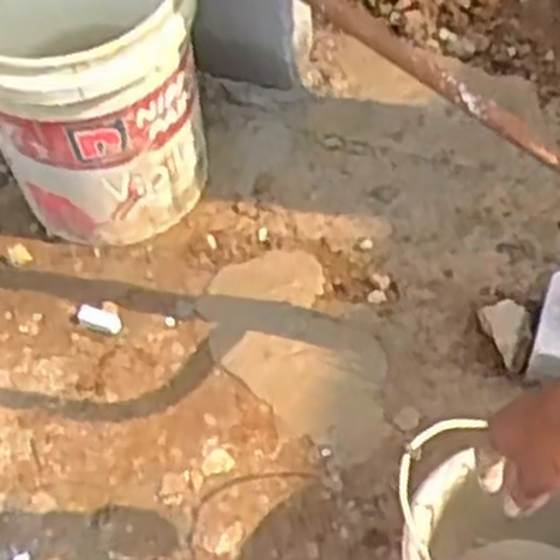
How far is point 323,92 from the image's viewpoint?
5.559ft

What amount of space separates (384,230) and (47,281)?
0.51 metres

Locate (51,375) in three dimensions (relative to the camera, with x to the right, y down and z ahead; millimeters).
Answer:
(-311, 131, 1346)

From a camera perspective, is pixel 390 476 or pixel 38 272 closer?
pixel 390 476

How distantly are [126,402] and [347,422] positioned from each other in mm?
293

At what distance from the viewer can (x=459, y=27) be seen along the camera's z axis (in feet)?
5.59

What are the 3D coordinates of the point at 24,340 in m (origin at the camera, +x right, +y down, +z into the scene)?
(-0.360, 0.086, 1.401)

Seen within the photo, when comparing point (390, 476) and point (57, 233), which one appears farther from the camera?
point (57, 233)

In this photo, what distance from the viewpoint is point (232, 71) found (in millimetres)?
1629

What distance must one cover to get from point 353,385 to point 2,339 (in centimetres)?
50.1

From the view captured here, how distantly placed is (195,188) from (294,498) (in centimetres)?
58.1

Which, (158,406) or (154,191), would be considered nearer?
(158,406)

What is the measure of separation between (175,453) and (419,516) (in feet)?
1.36

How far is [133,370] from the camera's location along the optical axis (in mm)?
1347

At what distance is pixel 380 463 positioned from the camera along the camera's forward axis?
1.23 meters

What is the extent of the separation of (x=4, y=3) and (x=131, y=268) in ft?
1.37

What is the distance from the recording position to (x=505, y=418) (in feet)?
2.08

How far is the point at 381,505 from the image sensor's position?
3.911 ft

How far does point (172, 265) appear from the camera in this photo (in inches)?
58.95

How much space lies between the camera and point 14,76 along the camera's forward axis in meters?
1.24

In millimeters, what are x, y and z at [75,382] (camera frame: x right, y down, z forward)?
(-272, 137, 1314)
